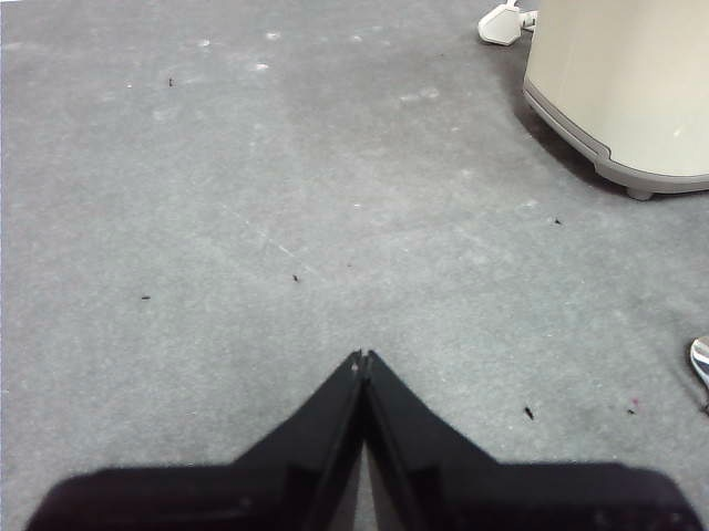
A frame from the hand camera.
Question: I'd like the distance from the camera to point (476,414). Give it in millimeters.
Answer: Looks like 198mm.

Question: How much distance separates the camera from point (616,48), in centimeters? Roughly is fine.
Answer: Approximately 25cm.

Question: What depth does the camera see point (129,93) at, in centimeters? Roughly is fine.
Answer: It's about 40cm away.

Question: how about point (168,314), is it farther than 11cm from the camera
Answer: yes

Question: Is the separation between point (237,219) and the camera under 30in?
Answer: yes

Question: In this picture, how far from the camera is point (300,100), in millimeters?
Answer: Around 390mm.

